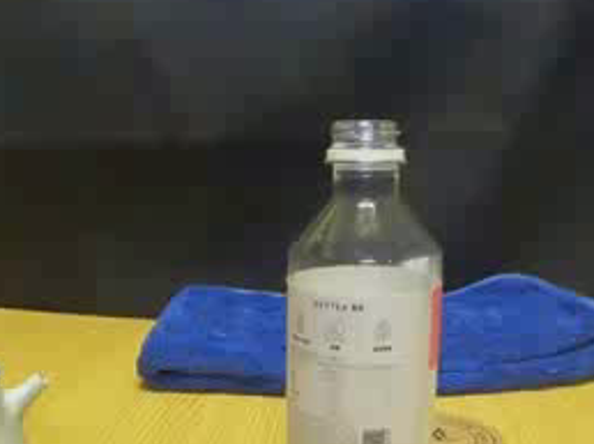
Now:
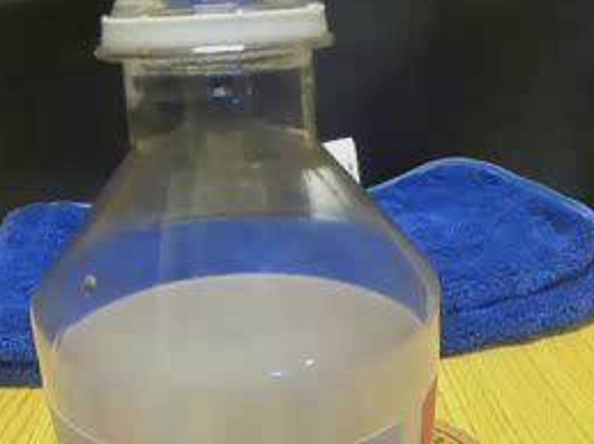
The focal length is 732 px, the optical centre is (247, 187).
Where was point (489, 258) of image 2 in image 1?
[522, 332]
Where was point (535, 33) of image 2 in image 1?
[579, 182]
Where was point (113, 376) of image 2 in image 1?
[323, 285]
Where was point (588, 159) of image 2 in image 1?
out of view
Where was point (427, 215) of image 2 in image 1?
[485, 310]
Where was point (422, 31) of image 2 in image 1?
[495, 179]
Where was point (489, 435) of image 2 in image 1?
[505, 434]
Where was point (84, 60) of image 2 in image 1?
[246, 184]
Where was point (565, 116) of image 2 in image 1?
out of view
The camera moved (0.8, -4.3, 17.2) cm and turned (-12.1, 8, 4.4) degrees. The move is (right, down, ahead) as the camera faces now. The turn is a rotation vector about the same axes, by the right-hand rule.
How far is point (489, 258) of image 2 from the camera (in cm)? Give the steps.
Same point in image 1: (522, 332)
Lens distortion: too large to triangulate
Depth by eye ~ 35.7 cm
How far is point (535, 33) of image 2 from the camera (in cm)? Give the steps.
Same point in image 1: (579, 182)
Lens distortion: too large to triangulate
Depth by eye ~ 46.2 cm
